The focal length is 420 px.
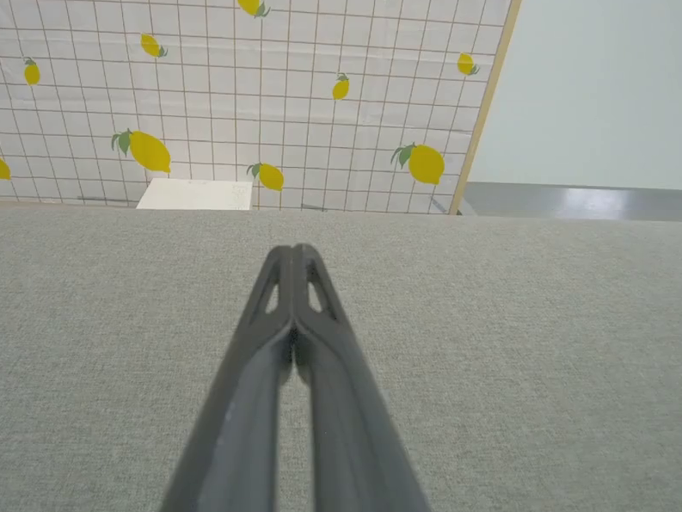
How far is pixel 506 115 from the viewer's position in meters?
1.07

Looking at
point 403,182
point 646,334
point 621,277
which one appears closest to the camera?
point 646,334

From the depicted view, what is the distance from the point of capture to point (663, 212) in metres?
1.32

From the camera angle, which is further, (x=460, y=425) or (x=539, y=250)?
(x=539, y=250)

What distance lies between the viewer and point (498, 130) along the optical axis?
1.09 metres

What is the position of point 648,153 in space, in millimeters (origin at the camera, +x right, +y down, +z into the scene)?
(813, -275, 1209)

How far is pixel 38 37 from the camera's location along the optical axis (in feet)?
2.19

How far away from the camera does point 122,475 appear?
192 mm

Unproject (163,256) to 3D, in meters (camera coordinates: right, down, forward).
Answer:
(-0.146, 0.000, 0.329)

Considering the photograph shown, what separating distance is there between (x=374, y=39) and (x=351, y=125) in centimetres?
16.7

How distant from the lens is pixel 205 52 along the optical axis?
735mm

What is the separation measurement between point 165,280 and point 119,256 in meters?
0.06

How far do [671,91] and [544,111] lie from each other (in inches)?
12.42

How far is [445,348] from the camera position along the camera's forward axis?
0.28 metres

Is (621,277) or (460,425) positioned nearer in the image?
(460,425)

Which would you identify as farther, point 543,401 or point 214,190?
point 214,190

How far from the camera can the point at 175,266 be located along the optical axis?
1.046ft

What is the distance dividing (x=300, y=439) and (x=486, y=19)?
82.2cm

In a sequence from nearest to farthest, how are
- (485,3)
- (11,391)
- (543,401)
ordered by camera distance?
(11,391)
(543,401)
(485,3)

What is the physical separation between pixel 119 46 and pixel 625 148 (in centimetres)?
125.2

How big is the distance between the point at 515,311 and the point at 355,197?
0.67 meters

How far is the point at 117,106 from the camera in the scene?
767 mm

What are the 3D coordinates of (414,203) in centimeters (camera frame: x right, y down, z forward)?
(16.3, -12.3, 99.7)
